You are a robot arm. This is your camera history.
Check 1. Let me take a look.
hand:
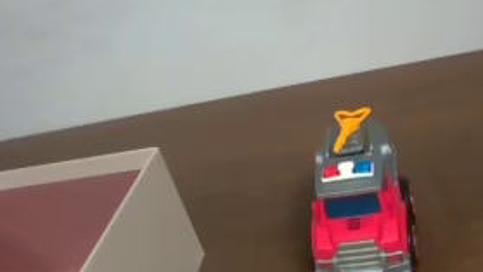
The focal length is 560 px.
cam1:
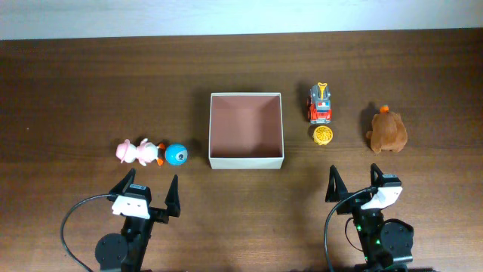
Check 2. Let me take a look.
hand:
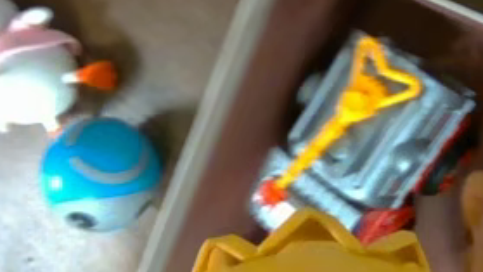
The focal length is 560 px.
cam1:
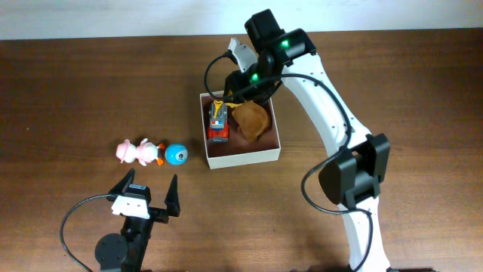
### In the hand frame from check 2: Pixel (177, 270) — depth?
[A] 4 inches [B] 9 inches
[B] 9 inches

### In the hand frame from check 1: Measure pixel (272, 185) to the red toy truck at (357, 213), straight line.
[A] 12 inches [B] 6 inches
[B] 6 inches

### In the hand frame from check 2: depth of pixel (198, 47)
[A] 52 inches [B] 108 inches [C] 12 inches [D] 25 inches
[C] 12 inches

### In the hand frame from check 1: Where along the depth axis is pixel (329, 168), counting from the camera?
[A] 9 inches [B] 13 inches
[B] 13 inches

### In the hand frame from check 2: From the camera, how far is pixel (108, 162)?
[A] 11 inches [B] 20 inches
[A] 11 inches

